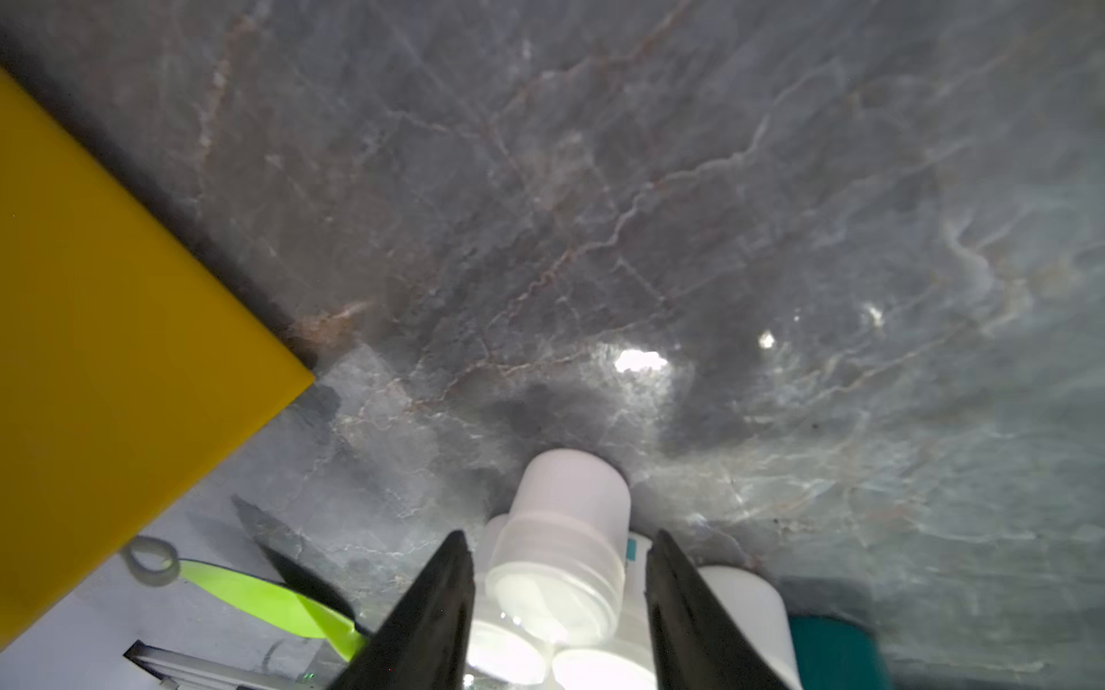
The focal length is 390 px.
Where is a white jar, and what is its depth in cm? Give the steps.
Location: (558, 566)
Endpoints: (503, 529), (624, 564)
Apparent size = √((624 - 503)² + (564 - 529)²) = 126 px
Real size ≈ 3.0 cm
Distance = focal length × real size / apparent size = 390 × 3.0 / 126 = 9.3 cm
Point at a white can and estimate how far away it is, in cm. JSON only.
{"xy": [750, 600], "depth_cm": 11.2}
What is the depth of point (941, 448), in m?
0.08
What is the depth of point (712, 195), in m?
0.07
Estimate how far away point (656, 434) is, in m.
0.10
